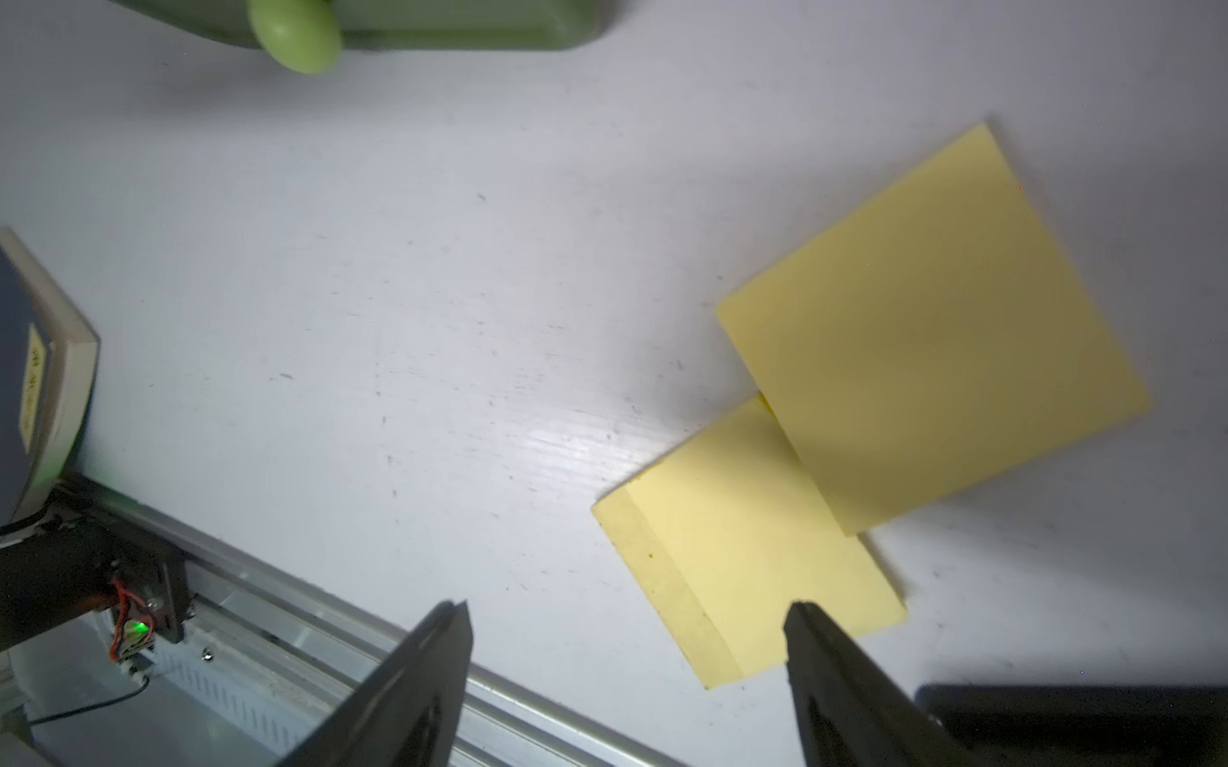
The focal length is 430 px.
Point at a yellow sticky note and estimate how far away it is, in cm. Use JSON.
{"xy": [927, 344], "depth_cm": 11.8}
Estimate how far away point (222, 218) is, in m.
0.224
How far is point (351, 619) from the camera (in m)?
0.243
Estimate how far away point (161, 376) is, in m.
0.274
